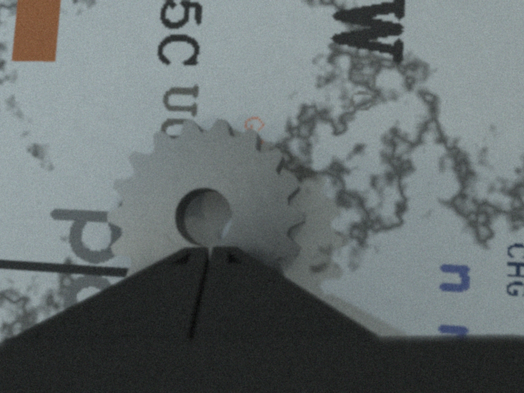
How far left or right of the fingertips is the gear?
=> Left by 0.004 m
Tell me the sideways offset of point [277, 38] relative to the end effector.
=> Right by 0.014 m
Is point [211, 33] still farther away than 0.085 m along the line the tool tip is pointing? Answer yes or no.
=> No
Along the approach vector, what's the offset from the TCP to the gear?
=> 0.017 m
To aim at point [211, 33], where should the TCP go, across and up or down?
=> Left by 0.002 m and up by 0.040 m
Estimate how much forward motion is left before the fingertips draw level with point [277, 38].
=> 0.039 m
